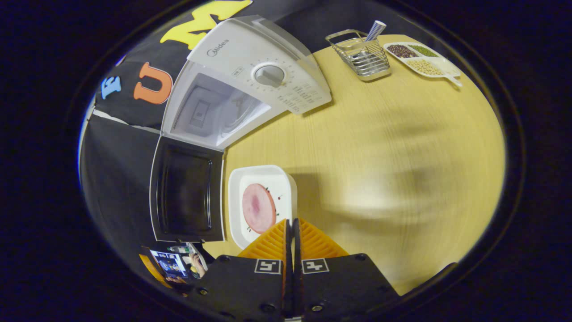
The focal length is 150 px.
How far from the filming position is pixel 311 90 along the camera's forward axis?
0.596 ft

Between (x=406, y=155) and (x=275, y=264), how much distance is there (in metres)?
0.200

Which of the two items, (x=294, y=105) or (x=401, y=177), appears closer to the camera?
(x=401, y=177)

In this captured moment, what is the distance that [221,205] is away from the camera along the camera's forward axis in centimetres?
38.5

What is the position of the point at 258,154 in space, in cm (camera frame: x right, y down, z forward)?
(-6.5, -2.5, 32.2)

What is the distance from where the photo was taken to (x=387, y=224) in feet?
0.447

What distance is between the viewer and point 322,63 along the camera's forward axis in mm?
266

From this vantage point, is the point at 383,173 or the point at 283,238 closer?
the point at 283,238

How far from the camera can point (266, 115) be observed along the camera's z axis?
27.7cm

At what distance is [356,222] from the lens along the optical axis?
0.542 ft

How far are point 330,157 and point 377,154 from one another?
7.5 centimetres

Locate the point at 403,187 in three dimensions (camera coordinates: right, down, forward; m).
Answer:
(0.148, 0.033, 0.135)

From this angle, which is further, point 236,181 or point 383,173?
point 236,181

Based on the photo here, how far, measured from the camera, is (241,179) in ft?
0.799

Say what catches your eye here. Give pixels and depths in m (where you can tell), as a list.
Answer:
- white plate (286, 188)
- desk (380, 147): 0.170 m
- bean tray (422, 62)
- microwave (250, 80): 0.150 m
- wire basket (359, 58)

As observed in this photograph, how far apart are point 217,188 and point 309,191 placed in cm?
29.8

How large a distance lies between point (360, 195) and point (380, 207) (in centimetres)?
3.5

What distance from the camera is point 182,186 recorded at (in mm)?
311
